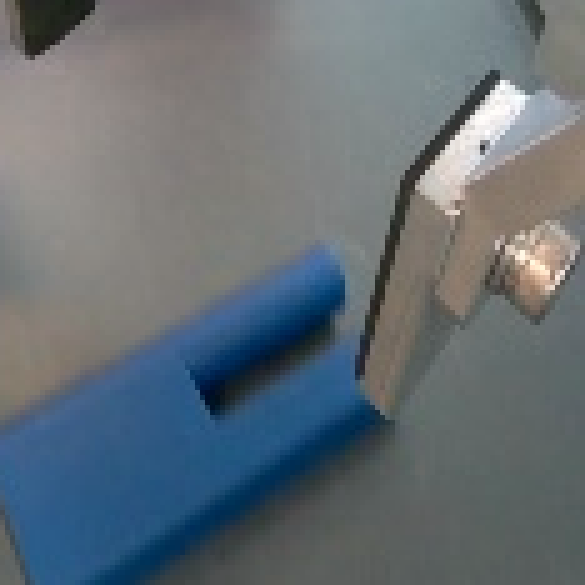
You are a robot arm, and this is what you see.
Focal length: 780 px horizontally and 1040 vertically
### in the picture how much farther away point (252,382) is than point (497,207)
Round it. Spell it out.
ten centimetres

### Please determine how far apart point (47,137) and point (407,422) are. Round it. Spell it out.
thirteen centimetres

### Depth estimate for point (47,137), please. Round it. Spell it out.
twenty-four centimetres

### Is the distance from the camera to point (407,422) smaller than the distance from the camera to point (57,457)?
no

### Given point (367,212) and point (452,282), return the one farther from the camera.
point (367,212)

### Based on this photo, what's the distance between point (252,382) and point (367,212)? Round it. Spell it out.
six centimetres

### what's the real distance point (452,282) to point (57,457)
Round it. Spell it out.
ten centimetres

